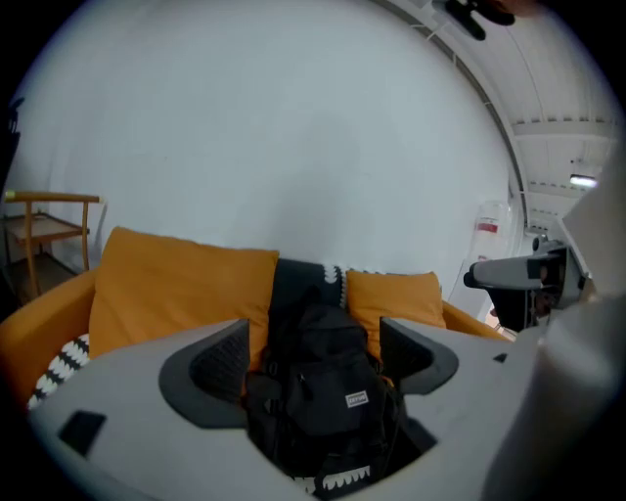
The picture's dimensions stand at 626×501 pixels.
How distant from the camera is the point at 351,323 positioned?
14.08 inches

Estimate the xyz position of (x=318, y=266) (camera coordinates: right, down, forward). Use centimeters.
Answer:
(0.8, 5.7, 49.1)

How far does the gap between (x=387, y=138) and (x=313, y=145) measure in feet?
1.08

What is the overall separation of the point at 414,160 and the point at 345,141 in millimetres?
358

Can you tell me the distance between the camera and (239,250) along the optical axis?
1.085 ft

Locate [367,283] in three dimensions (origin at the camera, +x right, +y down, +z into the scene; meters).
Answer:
(0.155, 0.103, 0.430)

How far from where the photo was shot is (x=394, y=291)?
433mm

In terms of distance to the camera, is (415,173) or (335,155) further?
(415,173)

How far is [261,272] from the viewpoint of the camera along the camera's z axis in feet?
1.11

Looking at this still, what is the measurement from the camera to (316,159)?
44.0cm

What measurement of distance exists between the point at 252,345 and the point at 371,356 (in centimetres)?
31.6

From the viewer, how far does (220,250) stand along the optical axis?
303mm

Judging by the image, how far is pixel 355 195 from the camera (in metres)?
0.50

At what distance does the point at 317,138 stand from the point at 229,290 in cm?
51.3

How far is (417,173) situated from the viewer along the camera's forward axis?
0.56 metres

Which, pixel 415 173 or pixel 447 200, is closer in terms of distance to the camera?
pixel 415 173

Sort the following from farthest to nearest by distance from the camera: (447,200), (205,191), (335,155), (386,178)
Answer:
(447,200), (386,178), (335,155), (205,191)

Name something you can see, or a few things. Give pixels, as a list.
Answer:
- backpack (328, 401)
